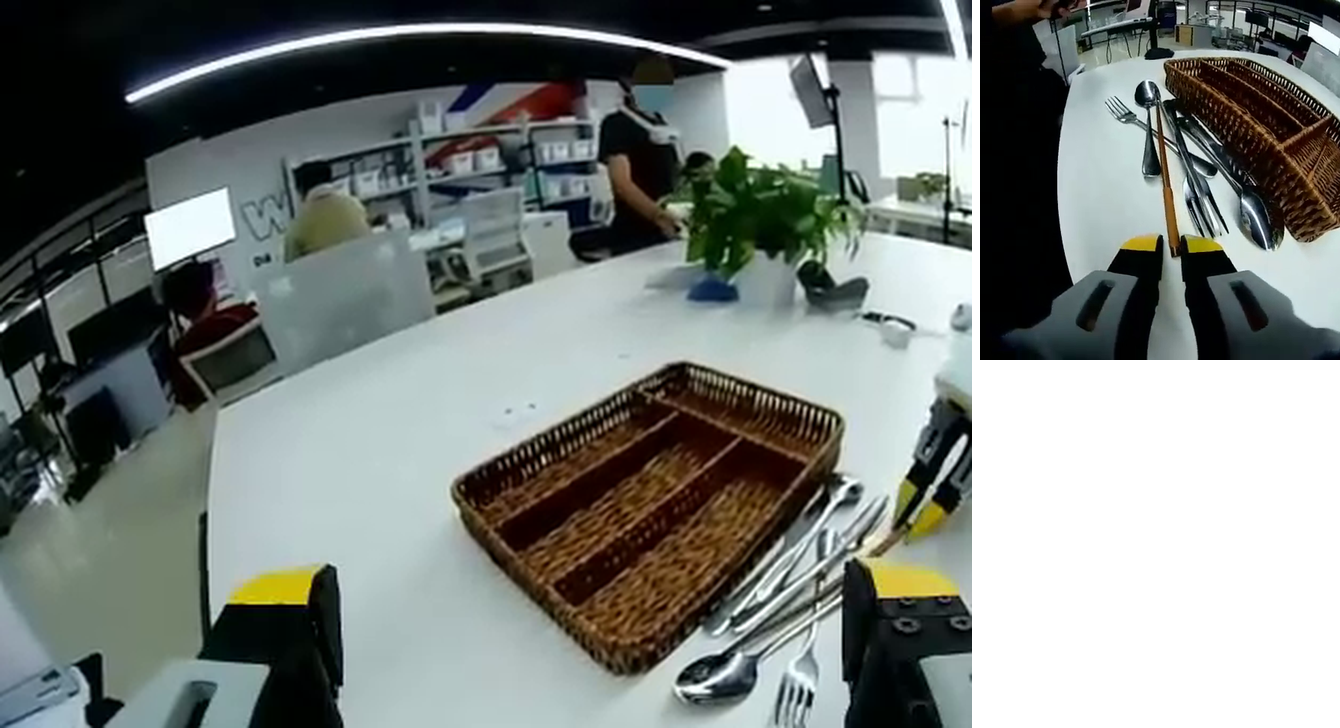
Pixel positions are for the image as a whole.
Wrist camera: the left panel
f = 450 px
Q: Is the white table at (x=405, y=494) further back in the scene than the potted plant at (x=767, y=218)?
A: nope
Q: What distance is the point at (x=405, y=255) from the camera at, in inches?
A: 48.8in
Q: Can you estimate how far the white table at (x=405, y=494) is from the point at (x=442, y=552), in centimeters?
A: 11.4cm
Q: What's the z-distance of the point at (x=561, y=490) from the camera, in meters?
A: 0.409m
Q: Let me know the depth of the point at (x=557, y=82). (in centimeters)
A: 488.2cm
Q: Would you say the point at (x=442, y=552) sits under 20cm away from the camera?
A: nope
